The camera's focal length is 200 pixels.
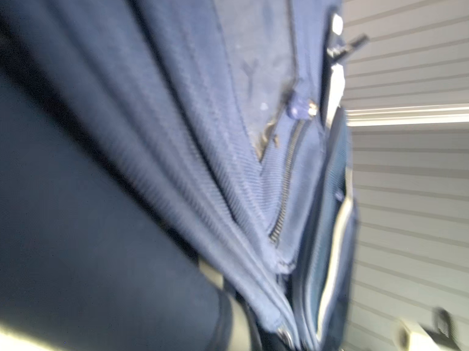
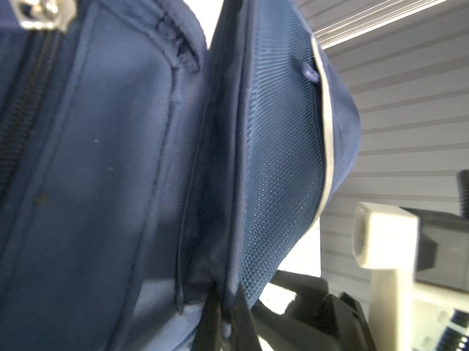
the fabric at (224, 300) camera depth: 80 millimetres
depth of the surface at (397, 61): 554 millimetres
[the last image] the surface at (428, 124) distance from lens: 516 millimetres
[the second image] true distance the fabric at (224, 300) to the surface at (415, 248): 95 millimetres
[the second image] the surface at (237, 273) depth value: 83 millimetres
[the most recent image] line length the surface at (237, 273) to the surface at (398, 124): 649 millimetres
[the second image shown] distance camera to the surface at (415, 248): 103 millimetres
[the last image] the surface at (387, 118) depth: 564 millimetres
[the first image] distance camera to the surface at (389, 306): 600 millimetres
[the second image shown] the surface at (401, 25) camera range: 550 millimetres
